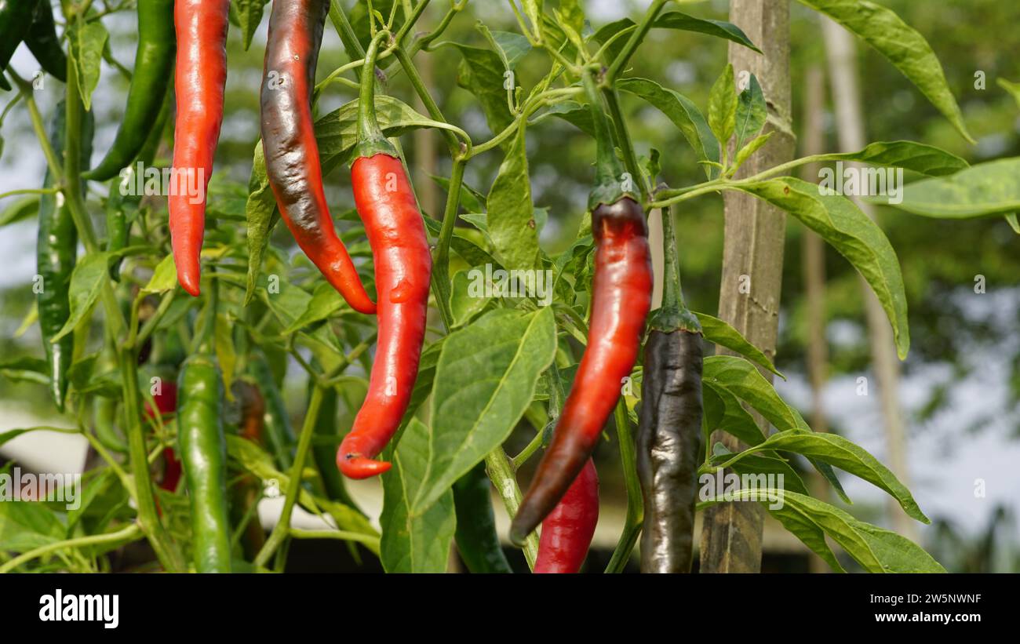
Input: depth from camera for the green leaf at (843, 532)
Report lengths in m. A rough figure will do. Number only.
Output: 0.53
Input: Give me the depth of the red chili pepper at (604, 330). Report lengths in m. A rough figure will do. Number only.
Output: 0.46
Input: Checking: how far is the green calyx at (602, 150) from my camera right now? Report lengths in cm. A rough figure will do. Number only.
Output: 47
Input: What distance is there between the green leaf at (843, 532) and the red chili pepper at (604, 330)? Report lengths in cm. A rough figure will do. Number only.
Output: 13
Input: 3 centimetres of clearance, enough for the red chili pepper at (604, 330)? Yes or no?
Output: Yes
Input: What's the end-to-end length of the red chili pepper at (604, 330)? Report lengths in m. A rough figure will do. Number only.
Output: 0.14
